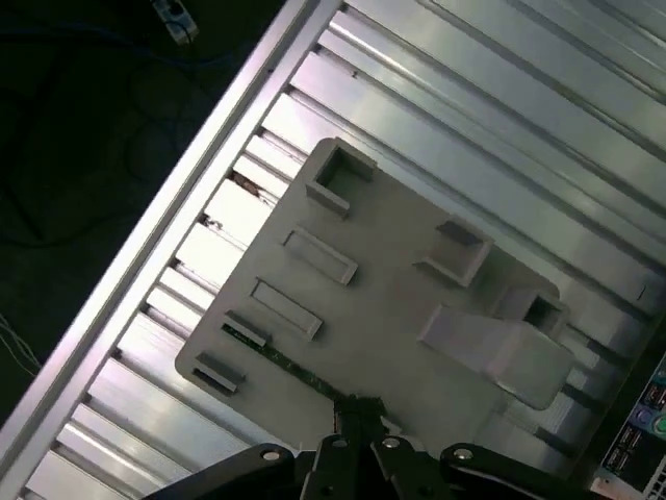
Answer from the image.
1. Checking: how far is the spot at pixel (322,63) from my camera right now, in m? Roughly is fine.
0.32 m
2. So how far away from us is the spot at pixel (497,268) in this picture, in m? Roughly is fine.
0.31 m
3. Looking at this photo, what's the depth of the spot at pixel (561,163), in m? Roughly is fine.
0.32 m
